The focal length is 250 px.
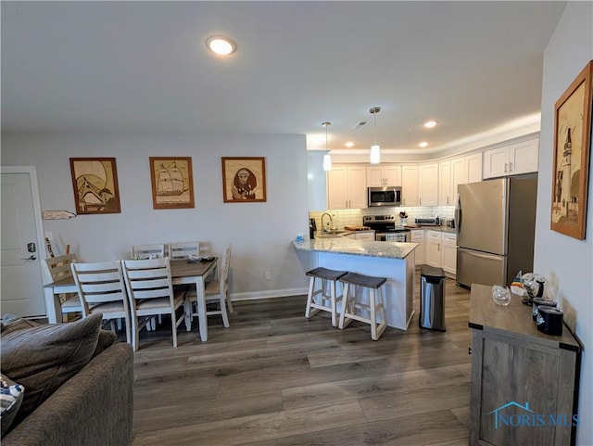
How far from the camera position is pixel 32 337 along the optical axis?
3.36 ft

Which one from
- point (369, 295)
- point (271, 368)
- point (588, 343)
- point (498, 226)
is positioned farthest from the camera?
point (498, 226)

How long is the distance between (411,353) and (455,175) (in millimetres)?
3618

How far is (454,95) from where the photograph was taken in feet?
7.98

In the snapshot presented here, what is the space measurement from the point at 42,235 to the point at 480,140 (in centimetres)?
674

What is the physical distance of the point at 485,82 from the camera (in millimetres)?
2178

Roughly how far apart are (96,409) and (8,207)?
372 cm

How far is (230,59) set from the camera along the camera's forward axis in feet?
5.75

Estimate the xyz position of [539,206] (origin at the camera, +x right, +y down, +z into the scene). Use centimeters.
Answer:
(171, -12, 175)

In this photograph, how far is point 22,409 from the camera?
897mm

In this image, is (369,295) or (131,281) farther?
(369,295)

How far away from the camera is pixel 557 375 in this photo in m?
1.15

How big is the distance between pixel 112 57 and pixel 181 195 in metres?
2.04

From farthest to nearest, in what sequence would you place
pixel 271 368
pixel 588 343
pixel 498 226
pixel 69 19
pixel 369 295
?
1. pixel 498 226
2. pixel 369 295
3. pixel 271 368
4. pixel 69 19
5. pixel 588 343

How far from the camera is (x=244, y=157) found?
3648 millimetres

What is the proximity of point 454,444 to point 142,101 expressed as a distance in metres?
3.57

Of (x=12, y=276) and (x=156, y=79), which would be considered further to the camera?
(x=12, y=276)

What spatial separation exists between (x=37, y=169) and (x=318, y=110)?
3.71 metres

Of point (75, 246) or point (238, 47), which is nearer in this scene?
point (238, 47)

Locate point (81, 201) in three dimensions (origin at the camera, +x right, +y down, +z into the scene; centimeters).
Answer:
(-293, -29, 338)

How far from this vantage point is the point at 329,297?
319 centimetres

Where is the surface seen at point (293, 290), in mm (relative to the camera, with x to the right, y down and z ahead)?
(-51, 1059, 3895)

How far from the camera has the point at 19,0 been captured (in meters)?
1.21
